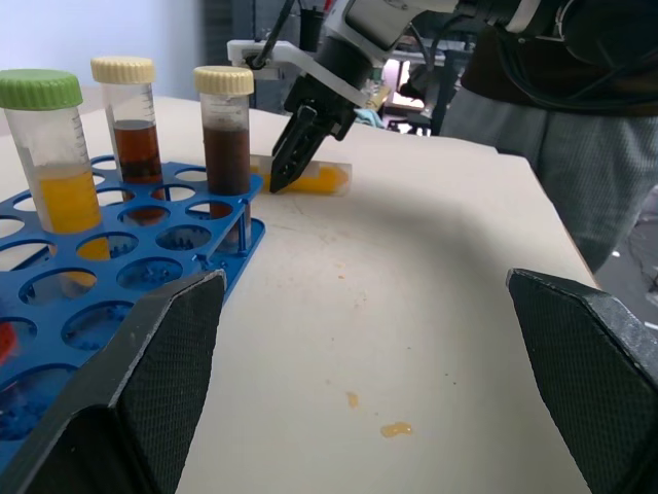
How far is pixel x=306, y=329 to pixel x=218, y=214, in cm? Just the number.
Answer: 9
Depth of pixel x=306, y=329 minus depth of pixel x=330, y=470, in cm? Just the number.
Answer: 7
Estimate how far from the lens pixel x=218, y=214 is. Measure in cm. Just the number.
Answer: 26
depth of pixel x=77, y=189 relative to pixel x=615, y=460, how much more
Measure in cm. Just the number.
Answer: 14
